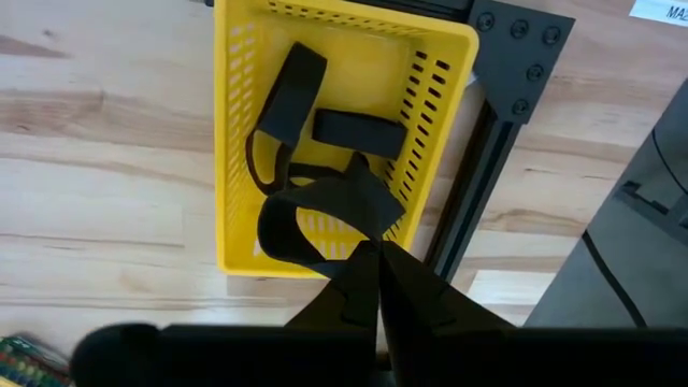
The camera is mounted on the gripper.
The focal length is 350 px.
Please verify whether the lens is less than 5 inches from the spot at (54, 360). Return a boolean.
false
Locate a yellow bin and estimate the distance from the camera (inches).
(239, 161), 8 inches
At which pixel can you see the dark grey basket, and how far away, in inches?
not in the image
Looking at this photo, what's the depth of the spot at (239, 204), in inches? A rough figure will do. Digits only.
9
